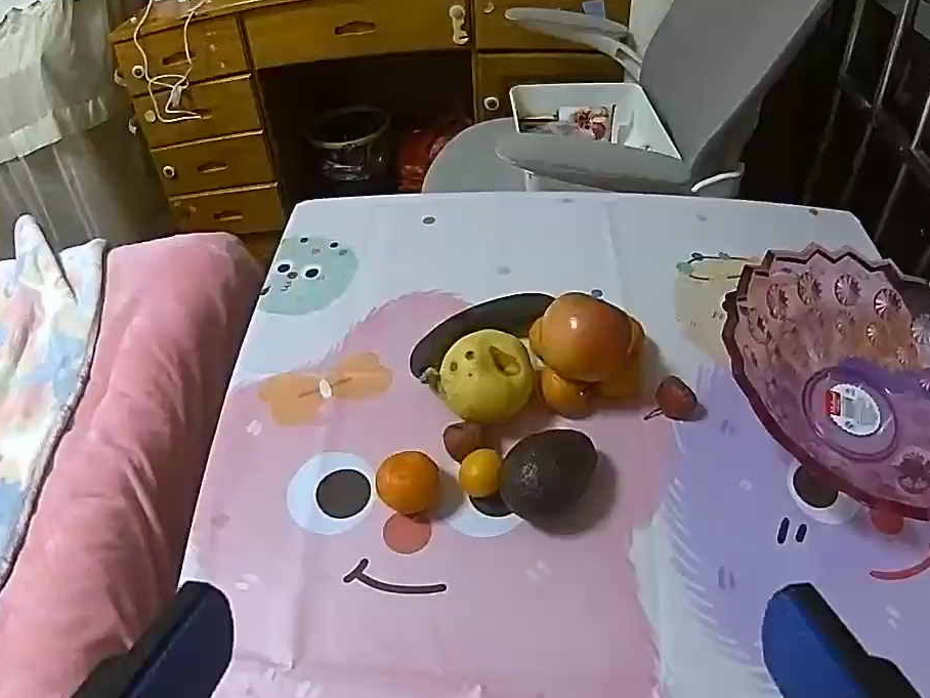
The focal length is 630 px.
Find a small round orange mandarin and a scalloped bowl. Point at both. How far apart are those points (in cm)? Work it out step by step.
Small round orange mandarin: at (408, 483), depth: about 41.7 cm
Scalloped bowl: at (873, 381), depth: about 49.6 cm
Offset across the image: about 40.7 cm
Depth offset = 49.6 - 41.7 = 7.9 cm
Total distance = sqrt(offset across the image^2 + depth offset^2) = sqrt(40.7^2 + 7.9^2) = 41.5 cm
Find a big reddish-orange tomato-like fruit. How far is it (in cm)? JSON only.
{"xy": [585, 335], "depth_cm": 43.3}
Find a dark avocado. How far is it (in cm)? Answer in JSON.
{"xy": [547, 475], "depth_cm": 40.3}
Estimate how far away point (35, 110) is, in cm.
106.7
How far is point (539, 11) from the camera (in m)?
1.021
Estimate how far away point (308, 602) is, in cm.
40.1
